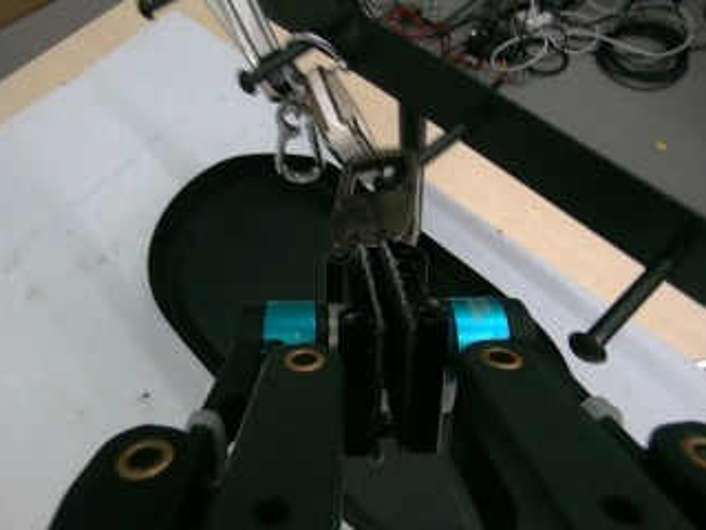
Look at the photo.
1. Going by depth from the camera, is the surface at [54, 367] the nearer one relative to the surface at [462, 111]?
No
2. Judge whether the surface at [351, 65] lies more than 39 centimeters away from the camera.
No
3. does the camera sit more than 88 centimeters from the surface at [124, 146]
No
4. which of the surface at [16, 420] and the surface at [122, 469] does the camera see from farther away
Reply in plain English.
The surface at [16, 420], I'd say.
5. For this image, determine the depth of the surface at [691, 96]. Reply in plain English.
Close to 117.7 centimeters.
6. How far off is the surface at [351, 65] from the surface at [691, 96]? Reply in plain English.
It's about 131.8 centimeters.
